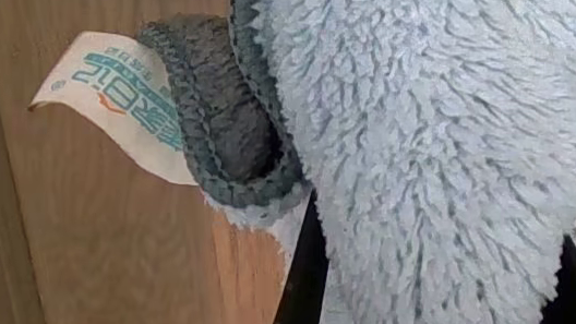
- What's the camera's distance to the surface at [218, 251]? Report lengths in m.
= 0.473
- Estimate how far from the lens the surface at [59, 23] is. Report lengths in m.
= 0.433
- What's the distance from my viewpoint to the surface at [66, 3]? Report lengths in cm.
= 42.8
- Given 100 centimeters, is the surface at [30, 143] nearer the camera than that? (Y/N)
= Y
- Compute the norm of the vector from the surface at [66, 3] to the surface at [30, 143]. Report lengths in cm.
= 9.4
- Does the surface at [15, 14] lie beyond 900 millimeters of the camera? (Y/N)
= N
